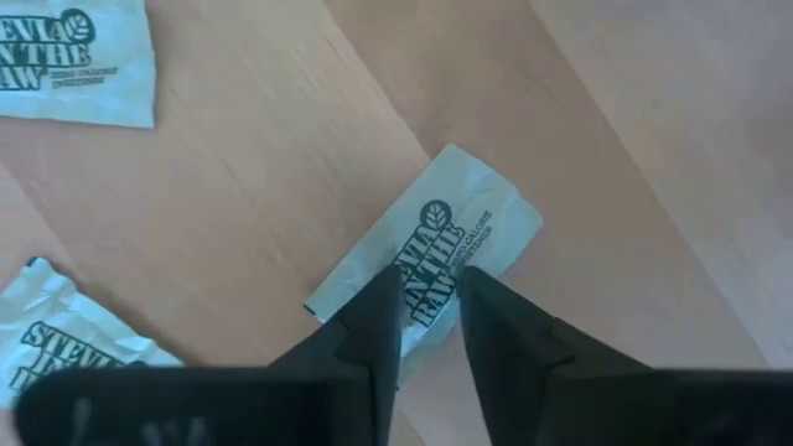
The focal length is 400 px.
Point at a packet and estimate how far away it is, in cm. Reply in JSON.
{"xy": [62, 333], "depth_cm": 10.4}
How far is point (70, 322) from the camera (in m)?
0.104
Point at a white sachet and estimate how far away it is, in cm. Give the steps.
Position in the image: (461, 222)
Endpoints: (380, 219), (455, 288)
Size in the image = sqrt((455 - 380)^2 + (288 - 219)^2) = 102 px
Actual size ≈ 2.7 cm
Distance from the camera = focal length * actual size / size in the image = 400 * 2.7 / 102 = 10.6 cm
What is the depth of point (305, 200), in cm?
10.6
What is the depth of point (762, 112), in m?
0.111
